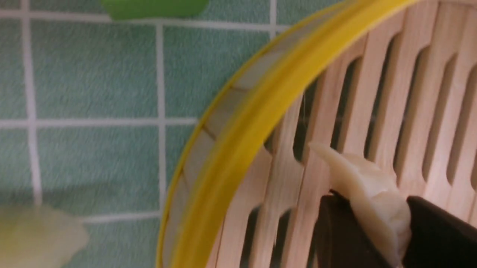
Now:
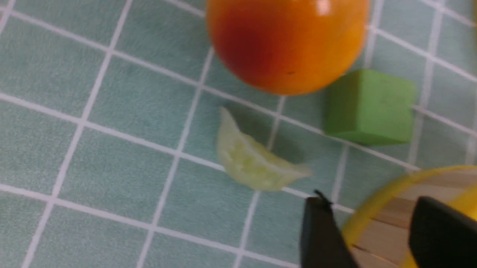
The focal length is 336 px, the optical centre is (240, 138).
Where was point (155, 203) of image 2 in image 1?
out of view
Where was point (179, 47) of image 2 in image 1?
out of view
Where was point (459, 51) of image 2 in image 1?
out of view
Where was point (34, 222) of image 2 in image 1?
out of view
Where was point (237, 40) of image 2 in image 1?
out of view
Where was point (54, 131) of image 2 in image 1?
out of view
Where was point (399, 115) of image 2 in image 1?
out of view
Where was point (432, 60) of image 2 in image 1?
out of view
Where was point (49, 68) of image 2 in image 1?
out of view
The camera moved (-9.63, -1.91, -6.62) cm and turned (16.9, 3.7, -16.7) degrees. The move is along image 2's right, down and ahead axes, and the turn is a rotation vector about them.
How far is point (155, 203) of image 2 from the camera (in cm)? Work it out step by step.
Match in image 1: out of view, so can't triangulate
Depth ≈ 17.8 cm
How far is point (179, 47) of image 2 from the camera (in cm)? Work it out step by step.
Match in image 1: out of view, so can't triangulate
Depth ≈ 19.2 cm
